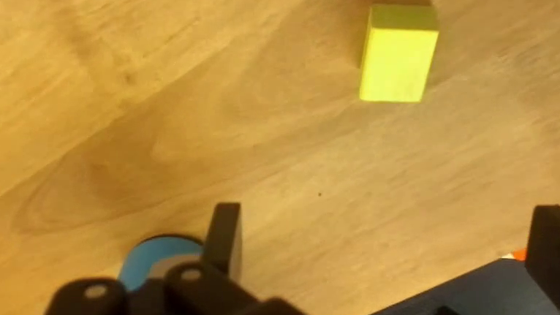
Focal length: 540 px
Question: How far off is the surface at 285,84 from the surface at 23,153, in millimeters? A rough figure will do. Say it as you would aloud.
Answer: one hundred forty-two millimetres

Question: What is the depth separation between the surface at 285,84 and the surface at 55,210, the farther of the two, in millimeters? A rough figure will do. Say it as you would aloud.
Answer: forty-two millimetres

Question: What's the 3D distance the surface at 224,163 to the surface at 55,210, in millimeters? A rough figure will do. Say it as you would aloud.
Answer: one hundred three millimetres

